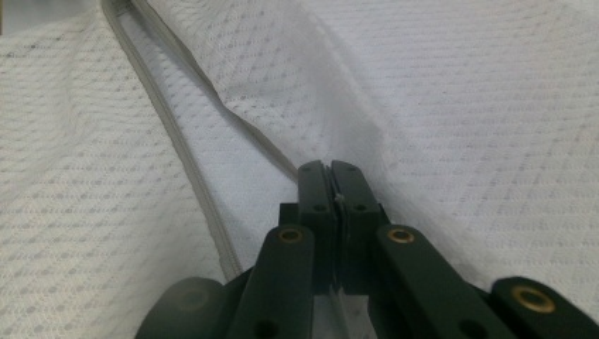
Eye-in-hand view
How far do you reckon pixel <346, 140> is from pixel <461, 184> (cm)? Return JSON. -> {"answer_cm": 4.8}
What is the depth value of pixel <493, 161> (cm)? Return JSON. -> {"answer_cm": 11.8}
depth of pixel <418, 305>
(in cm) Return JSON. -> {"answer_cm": 5.1}
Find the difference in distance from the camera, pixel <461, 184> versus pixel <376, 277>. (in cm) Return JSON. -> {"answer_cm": 4.2}
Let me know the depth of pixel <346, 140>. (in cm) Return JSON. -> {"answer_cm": 10.6}
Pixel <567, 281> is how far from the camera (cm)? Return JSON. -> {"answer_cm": 9.6}
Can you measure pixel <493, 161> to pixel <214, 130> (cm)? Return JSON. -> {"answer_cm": 10.9}
